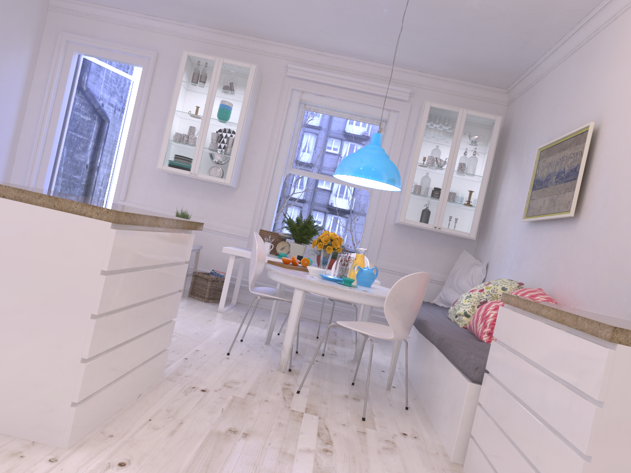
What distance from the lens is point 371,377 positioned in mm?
3953

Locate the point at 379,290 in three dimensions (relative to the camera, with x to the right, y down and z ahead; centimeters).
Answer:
(46, 39, 392)

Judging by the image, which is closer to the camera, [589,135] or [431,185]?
[589,135]

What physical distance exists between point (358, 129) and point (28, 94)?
3.82m

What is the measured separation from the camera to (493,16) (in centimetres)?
436

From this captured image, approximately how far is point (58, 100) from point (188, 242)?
14.8 ft

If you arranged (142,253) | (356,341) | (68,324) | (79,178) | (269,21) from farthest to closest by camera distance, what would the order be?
1. (79,178)
2. (269,21)
3. (356,341)
4. (142,253)
5. (68,324)

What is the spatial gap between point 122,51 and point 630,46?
16.8 feet

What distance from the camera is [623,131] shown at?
127 inches

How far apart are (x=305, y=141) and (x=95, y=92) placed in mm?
2756

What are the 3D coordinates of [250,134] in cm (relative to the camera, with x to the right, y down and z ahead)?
(-73, -115, 617)

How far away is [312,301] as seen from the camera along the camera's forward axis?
6055 millimetres

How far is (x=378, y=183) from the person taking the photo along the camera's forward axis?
15.1 feet

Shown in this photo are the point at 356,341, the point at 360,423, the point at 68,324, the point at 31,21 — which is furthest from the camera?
the point at 31,21

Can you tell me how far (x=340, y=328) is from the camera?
586 cm

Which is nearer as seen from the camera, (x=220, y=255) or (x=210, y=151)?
(x=210, y=151)

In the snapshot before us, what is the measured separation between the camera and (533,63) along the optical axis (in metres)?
5.10

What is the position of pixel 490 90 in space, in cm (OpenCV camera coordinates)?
(193, -161, 602)

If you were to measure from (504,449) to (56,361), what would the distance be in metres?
1.68

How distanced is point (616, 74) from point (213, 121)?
3785mm

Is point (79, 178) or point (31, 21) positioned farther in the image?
point (79, 178)

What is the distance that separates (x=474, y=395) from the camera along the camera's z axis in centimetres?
260

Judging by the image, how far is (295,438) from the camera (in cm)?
245
